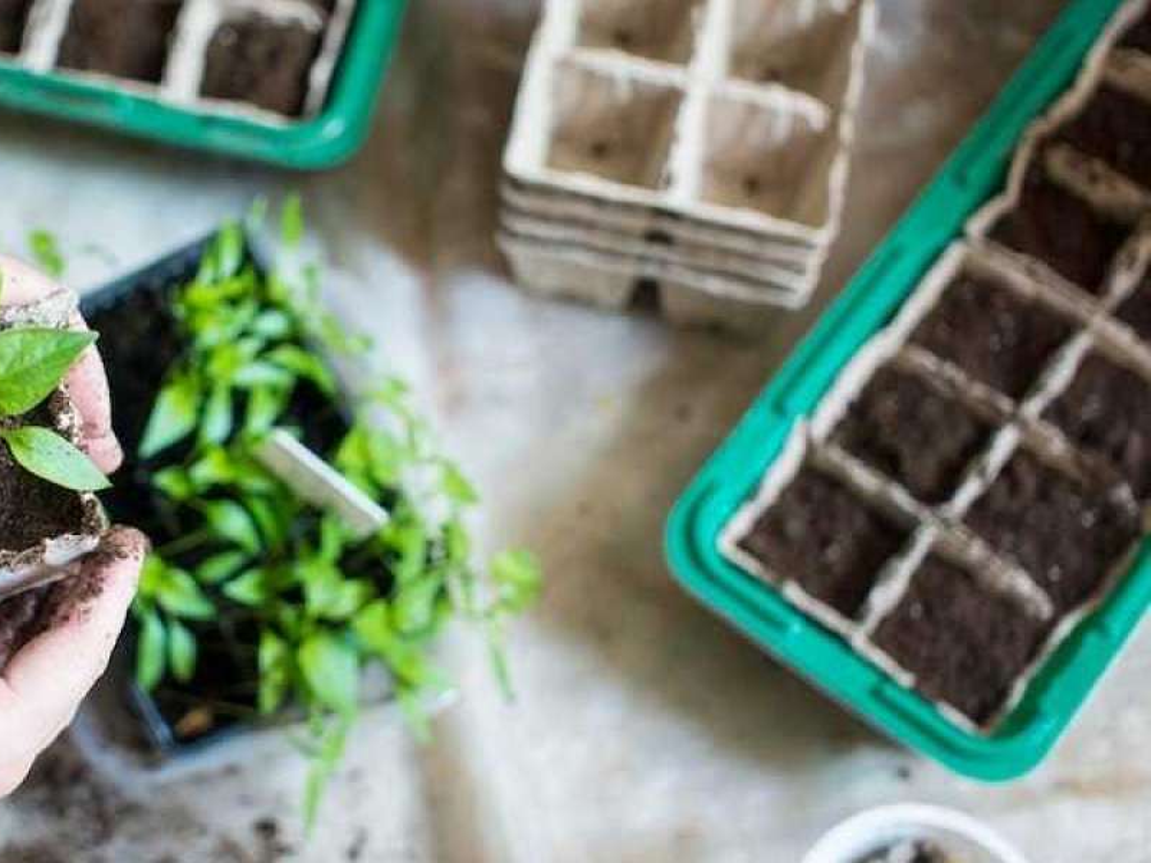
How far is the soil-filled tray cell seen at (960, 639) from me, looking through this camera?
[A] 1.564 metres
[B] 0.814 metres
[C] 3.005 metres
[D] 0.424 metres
[B]
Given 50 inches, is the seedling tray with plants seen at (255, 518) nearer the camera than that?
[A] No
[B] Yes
[B]
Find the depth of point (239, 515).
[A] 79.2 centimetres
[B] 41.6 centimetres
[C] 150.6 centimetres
[A]
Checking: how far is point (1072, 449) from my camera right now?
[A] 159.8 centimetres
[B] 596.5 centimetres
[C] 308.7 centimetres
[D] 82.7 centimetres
[D]
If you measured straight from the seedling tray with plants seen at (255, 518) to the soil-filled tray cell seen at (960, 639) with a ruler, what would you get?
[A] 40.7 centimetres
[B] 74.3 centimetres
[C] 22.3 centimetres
[C]
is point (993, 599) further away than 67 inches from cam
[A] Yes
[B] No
[B]
